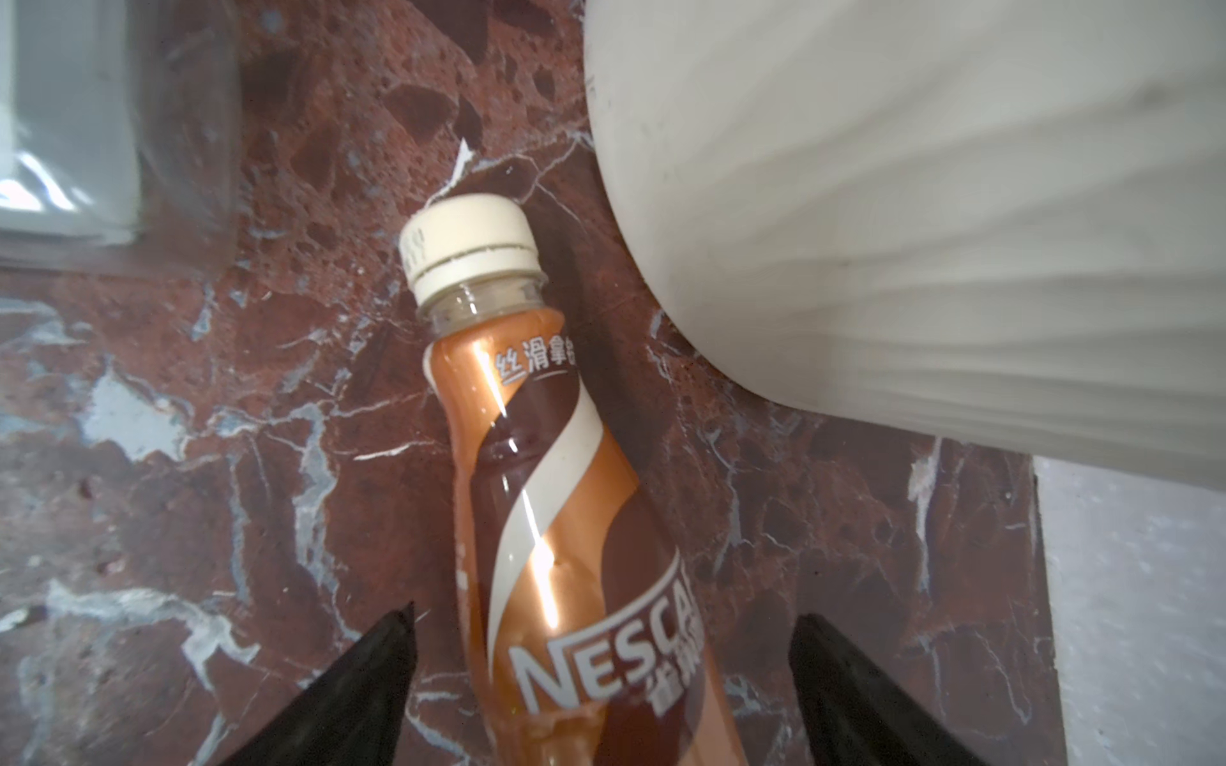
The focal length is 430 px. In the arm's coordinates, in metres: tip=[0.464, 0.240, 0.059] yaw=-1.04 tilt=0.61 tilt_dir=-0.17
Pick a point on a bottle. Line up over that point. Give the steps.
Bottle: pixel (597, 687)
Spot straight below the gripper: (591, 632)
Error right in the picture ≈ -0.004 m
Error up in the picture ≈ -0.002 m
Picture right, in the arm's axes = (cos(yaw), sin(yaw)) = (cos(-1.04), sin(-1.04)) = (0.506, -0.862)
Picture up, in the arm's axes = (-sin(yaw), cos(yaw)) = (0.862, 0.506)
Move = error right × picture right + error up × picture up = -0.004 × (0.506, -0.862) + (-0.002) × (0.862, 0.506) = (-0.004, 0.002) m
Goal = tip + move = (0.464, 0.240) + (-0.004, 0.002) = (0.460, 0.242) m
Length of the move = √((-0.004)² + 0.002²) = 0.004 m
Lined up to begin with (within 0.02 m)? 0.004 < 0.02, so yes
